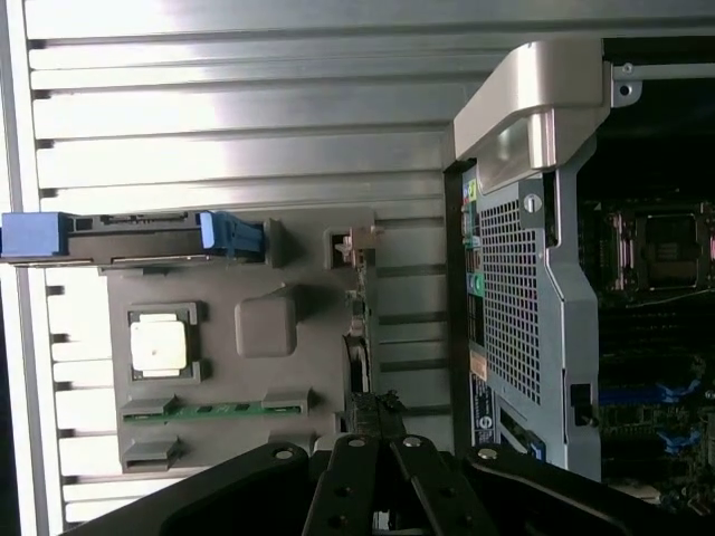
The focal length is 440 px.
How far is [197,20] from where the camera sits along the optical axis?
0.36 meters

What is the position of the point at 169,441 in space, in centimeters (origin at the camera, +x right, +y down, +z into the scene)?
(-15.3, 13.8, 35.6)

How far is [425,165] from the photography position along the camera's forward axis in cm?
36.3

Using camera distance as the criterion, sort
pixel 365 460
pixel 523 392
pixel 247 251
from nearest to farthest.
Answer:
pixel 365 460
pixel 523 392
pixel 247 251

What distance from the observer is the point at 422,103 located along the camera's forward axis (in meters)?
0.36

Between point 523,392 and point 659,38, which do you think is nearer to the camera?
point 659,38

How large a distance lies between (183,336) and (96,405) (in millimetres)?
108

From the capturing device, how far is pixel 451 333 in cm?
35.3

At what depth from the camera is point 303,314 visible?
1.183 ft

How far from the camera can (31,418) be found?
0.36 metres

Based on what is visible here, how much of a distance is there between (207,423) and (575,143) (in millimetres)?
330

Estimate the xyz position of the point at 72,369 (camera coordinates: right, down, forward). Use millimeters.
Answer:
(-239, 81, 365)

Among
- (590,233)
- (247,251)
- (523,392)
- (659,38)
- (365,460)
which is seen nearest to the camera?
(365,460)

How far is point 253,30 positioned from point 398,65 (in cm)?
12.2

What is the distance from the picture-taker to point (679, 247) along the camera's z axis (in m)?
0.35

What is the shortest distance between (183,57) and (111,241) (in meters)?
0.22

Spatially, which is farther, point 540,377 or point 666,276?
point 666,276

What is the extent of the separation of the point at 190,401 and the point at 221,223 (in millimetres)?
212

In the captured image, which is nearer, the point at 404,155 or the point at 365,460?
the point at 365,460

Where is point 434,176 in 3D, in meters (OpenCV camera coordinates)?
(0.064, -0.080, 0.364)

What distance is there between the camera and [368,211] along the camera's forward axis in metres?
0.36

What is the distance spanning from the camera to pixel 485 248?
11.93 inches

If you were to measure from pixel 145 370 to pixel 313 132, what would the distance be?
232mm
